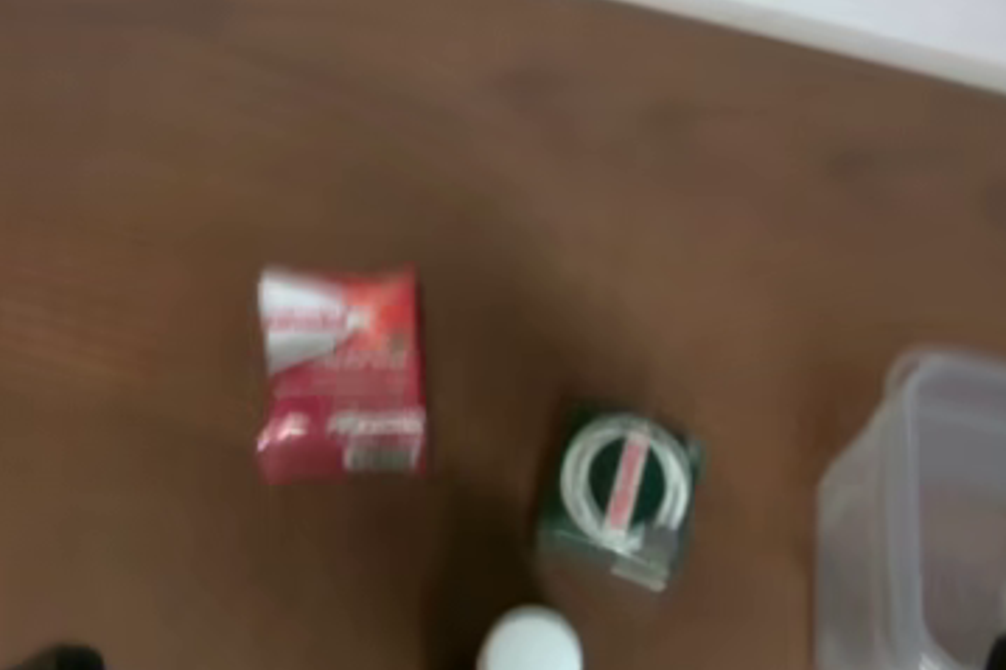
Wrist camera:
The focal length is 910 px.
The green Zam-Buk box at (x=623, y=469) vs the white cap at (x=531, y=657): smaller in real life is the white cap.
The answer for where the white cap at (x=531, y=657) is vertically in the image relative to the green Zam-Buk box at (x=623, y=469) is down.
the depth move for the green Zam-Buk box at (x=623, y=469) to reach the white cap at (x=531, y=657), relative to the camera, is closer
